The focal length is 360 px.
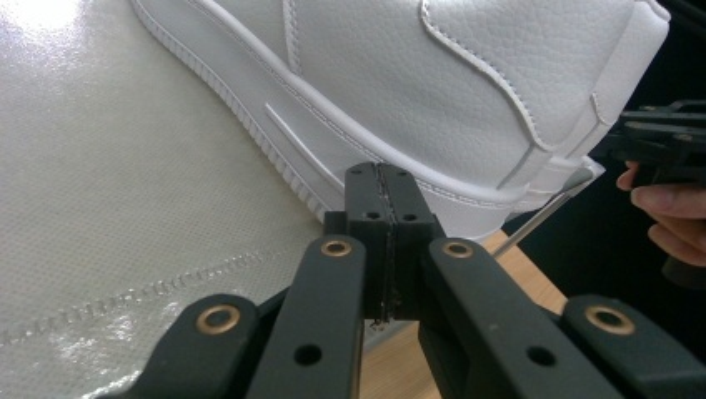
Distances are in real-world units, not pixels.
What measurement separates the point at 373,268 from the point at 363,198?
19 mm

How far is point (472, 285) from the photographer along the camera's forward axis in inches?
2.61

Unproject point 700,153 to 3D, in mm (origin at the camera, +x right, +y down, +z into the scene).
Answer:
(193, -26, 200)

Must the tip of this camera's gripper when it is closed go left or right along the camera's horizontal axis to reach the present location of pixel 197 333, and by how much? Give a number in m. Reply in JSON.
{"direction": "left", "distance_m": 0.029}

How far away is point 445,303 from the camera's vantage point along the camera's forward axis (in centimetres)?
6.9

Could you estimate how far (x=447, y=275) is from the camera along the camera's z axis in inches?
2.72

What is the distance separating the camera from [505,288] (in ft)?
0.214

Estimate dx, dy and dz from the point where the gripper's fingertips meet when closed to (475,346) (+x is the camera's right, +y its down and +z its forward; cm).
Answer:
(1.5, 2.8, -5.0)

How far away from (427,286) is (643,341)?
37mm

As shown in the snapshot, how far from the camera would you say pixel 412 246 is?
87 millimetres

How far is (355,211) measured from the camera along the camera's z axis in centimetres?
9.0

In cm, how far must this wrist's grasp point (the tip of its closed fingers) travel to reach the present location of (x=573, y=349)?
6.8

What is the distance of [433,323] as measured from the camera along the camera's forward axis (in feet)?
0.259

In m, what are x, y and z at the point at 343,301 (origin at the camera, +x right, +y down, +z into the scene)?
(-0.002, 0.017, 0.062)

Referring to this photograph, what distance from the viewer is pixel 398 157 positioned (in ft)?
0.442

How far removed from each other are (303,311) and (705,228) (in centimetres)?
30.0

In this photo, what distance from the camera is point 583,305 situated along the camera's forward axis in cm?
6.2

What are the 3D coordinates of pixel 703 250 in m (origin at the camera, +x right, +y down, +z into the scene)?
(0.239, 0.034, 0.245)

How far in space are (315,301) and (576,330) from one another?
4.3 centimetres

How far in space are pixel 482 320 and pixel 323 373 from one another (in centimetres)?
2.7

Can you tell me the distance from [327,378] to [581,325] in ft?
0.136
